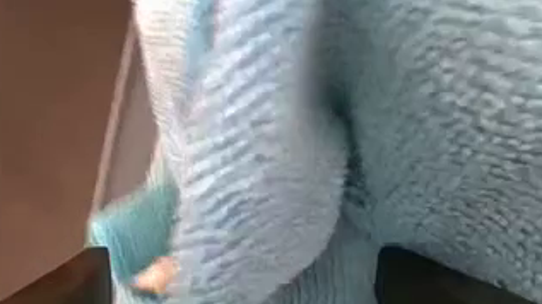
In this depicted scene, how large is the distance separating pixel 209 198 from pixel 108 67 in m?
0.166

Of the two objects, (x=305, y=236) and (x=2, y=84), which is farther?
(x=2, y=84)

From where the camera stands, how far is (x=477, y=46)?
0.257 feet

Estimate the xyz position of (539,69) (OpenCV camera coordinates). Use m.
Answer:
(0.035, -0.011, 0.078)

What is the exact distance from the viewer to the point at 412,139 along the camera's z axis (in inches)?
3.40

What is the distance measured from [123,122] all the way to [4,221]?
67 mm

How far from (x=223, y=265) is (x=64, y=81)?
0.569 feet

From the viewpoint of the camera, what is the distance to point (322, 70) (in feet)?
0.275

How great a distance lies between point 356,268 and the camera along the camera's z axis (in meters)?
0.102

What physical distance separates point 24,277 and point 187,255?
6.57 inches

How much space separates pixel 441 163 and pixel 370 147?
1.1 centimetres

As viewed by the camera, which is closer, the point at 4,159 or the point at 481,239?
the point at 481,239

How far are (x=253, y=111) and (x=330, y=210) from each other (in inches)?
0.94

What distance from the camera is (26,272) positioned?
21.9cm

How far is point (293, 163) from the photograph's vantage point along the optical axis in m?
0.083

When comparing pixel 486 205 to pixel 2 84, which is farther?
pixel 2 84

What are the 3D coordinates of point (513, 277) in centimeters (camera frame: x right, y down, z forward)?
(3.7, 1.9, 8.9)

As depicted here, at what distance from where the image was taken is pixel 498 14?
7.7cm

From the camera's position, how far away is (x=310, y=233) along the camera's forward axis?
0.091m

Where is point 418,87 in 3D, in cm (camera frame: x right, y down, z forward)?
(2.0, -0.9, 8.2)

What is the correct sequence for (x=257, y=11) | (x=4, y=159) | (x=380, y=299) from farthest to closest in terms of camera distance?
(x=4, y=159)
(x=380, y=299)
(x=257, y=11)

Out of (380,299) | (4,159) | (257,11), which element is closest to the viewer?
(257,11)

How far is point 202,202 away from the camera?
3.20 inches
